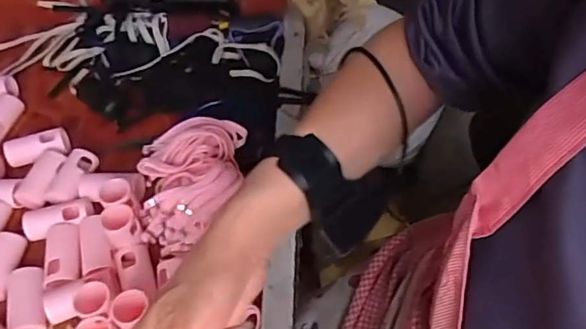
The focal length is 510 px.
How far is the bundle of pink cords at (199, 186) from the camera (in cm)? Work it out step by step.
Opposite edges: (241, 125), (152, 241)
Actual size ≈ 15.3 cm
Size in the image = sqrt((241 - 152)^2 + (241 - 125)^2) = 146 px
Distance from the camera = focal length * actual size / size in the image = 510 * 15.3 / 146 = 53.4 cm
